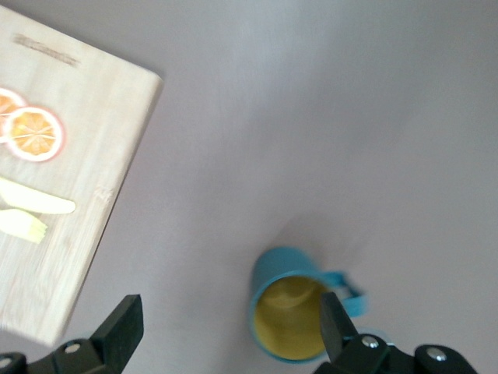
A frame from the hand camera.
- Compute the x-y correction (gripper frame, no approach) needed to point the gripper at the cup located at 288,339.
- right 0.050 m and down 0.107 m
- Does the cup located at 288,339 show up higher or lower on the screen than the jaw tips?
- lower
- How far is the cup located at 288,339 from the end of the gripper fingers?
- 0.172 m
